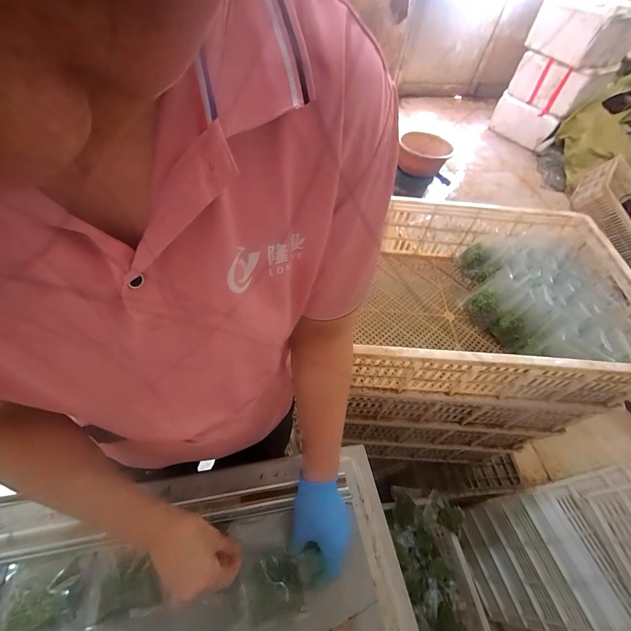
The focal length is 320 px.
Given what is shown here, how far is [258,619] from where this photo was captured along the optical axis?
382mm

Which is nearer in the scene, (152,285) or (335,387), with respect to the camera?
(152,285)

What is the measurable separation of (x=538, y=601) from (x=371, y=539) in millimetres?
768

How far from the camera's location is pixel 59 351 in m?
0.226

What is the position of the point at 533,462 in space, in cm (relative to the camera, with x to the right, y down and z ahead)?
(103.9, 71.1, 158.3)

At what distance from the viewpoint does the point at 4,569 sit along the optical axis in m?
0.392

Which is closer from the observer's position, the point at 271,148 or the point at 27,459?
the point at 271,148

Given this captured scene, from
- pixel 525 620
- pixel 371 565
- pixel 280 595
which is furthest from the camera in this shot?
pixel 525 620

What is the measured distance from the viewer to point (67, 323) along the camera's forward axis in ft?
0.709

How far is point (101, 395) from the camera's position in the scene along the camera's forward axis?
263 millimetres

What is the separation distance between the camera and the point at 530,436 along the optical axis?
2.928 feet

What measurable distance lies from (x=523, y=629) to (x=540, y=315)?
0.976 meters

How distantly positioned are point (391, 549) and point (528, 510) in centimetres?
63.3

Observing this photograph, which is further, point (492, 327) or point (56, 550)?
point (492, 327)

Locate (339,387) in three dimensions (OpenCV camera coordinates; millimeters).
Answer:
(30, 96, 425)

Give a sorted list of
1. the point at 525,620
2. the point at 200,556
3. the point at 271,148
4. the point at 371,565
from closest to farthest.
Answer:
the point at 271,148
the point at 200,556
the point at 371,565
the point at 525,620

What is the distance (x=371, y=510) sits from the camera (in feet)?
1.750

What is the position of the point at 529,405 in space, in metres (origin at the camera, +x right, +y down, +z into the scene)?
(0.464, 0.199, 0.728)

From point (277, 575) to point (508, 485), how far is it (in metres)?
0.969

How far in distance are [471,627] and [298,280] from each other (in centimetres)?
115.9

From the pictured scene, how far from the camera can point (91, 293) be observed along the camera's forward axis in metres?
0.210

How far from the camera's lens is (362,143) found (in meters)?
0.236

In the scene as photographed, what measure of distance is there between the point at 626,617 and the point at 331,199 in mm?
1124
